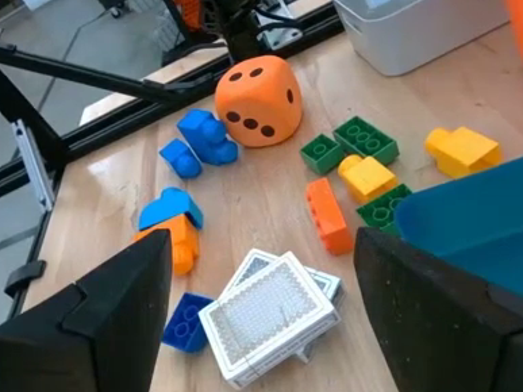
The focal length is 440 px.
Claim one: the orange die at (258, 95) is longer than the small green brick at (320, 153). Claim two: the orange die at (258, 95) is shorter than the small green brick at (320, 153). Which one can be rejected, claim one or claim two?
claim two
To photograph it on a seamless paper sweep, which of the small green brick at (320, 153) or the orange die at (258, 95) would need the longer sheet?
the orange die
